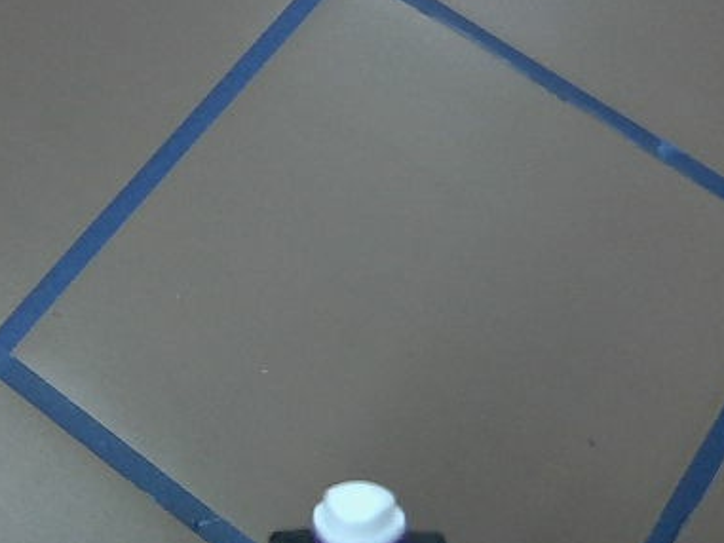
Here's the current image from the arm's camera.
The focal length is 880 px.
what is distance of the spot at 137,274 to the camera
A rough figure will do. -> Maybe 35 cm.
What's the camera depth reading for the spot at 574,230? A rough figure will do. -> It's 38 cm away.
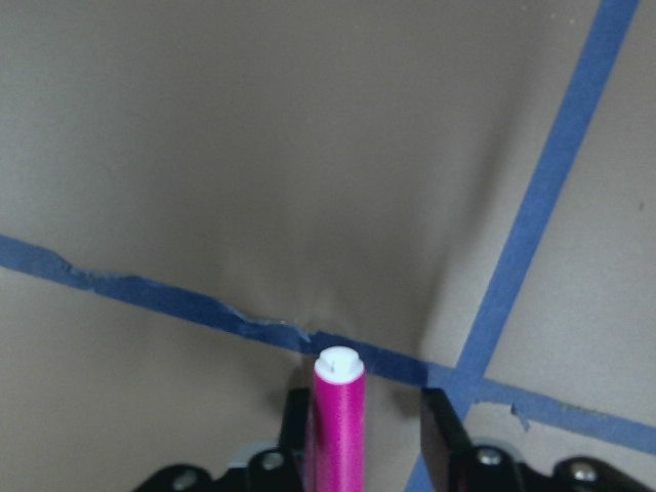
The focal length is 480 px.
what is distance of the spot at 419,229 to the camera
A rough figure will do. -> Maybe 15 cm.
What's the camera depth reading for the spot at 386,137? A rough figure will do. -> It's 14 cm away.
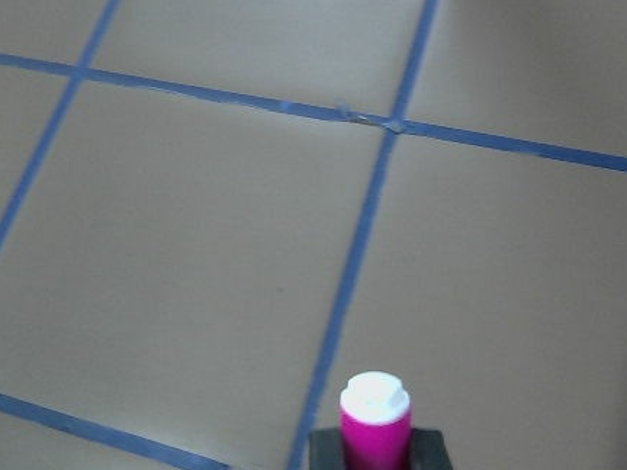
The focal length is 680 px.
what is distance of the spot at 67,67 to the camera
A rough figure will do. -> Maybe 54 cm.
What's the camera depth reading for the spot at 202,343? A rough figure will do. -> It's 42 cm away.
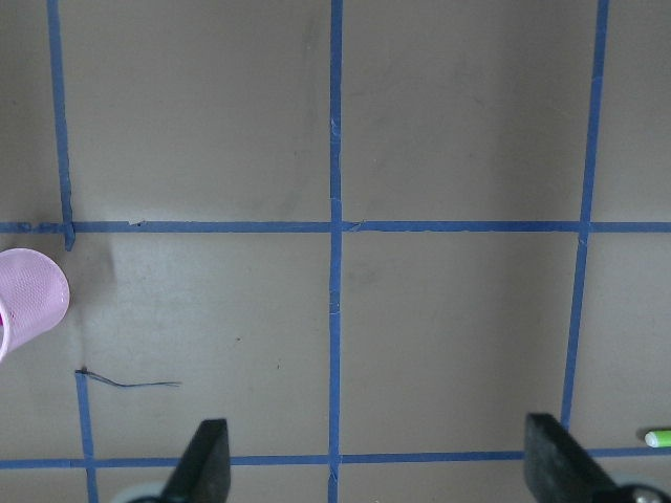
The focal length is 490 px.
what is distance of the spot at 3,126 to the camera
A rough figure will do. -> Maybe 43 cm.
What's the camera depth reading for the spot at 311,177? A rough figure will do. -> It's 45 cm away.
